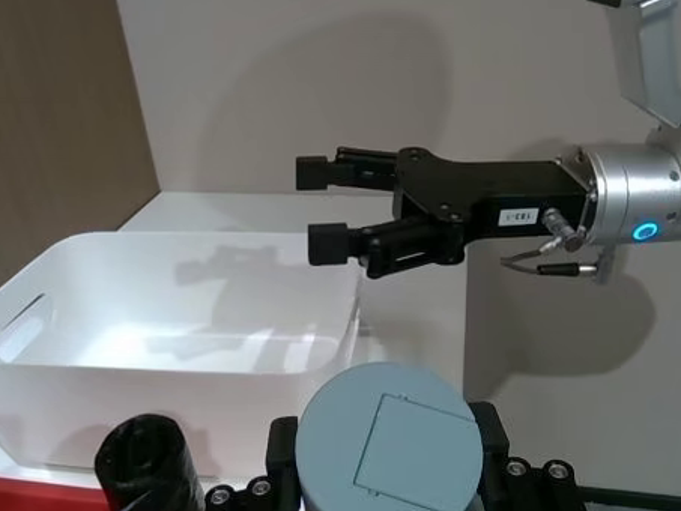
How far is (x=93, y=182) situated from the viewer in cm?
79.2

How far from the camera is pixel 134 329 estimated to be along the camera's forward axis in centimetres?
61.9

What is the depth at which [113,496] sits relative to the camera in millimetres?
257

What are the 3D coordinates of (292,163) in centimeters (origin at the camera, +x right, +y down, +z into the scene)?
(-7.0, -13.7, 87.5)

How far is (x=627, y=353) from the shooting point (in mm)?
951

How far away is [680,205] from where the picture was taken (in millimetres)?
304

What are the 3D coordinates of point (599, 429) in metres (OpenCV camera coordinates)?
(0.458, 0.307, 1.037)

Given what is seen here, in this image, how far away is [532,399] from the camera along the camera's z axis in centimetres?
103.1

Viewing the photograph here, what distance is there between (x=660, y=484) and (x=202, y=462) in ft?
3.20

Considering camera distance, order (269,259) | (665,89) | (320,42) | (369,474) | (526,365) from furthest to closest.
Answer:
(526,365) → (320,42) → (269,259) → (665,89) → (369,474)

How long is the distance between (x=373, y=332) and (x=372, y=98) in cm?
35.5

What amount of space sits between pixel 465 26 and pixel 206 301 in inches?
18.36

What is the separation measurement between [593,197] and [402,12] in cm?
52.7

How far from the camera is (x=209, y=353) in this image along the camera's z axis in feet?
1.95

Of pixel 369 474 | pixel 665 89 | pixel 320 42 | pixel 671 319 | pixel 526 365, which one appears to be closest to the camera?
pixel 369 474

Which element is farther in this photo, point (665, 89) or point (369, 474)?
point (665, 89)

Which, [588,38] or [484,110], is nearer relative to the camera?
[588,38]

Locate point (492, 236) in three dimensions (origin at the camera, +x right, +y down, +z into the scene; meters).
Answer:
(0.079, -0.010, 0.305)

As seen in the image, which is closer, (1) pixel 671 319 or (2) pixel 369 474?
(2) pixel 369 474

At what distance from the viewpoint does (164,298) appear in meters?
0.61

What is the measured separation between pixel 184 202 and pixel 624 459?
0.89 m

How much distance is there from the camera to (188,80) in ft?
2.76

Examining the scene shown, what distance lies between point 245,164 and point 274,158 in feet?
0.15
